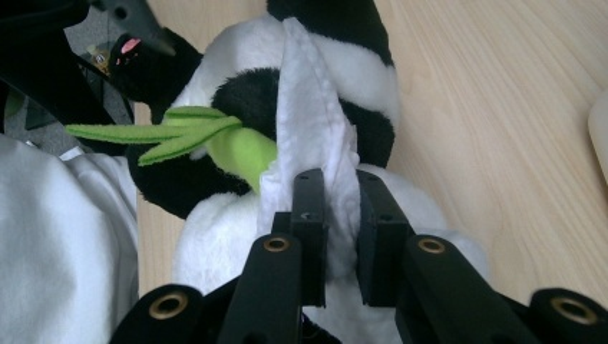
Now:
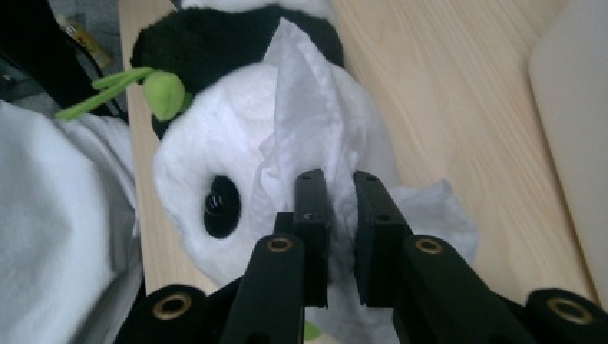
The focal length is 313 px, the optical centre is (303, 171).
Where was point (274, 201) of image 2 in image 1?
moved
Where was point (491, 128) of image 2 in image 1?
[543, 197]
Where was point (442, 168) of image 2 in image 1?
[485, 245]
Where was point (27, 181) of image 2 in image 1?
[34, 234]
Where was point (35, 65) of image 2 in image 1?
[55, 105]
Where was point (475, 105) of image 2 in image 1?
[522, 168]
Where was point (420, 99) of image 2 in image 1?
[457, 159]
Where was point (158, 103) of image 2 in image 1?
moved
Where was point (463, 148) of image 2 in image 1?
[510, 221]
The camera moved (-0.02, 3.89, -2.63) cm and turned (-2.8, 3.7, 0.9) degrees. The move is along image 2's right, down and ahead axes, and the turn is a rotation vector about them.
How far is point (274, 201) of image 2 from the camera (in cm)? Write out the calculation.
In image 1: it moved, so can't triangulate
Depth by eye: about 9.1 cm
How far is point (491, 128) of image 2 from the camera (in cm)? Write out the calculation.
In image 1: (543, 197)
Lens distortion: small
Without the rotation = (543, 197) rotated by (2.8, -3.7, -0.9) degrees = (512, 177)
Shift in y = 177 - 128 = 49 px
Pixels from centre = 177 - 171 = 6 px
Depth = (focal length * move down - pixels from centre * move ahead) / shift = (313 * 3.89 - 6 * (-2.63)) / 49 = (1217.57 - (-15.78)) / 49 = 1233.35 / 49 = 25.2 cm
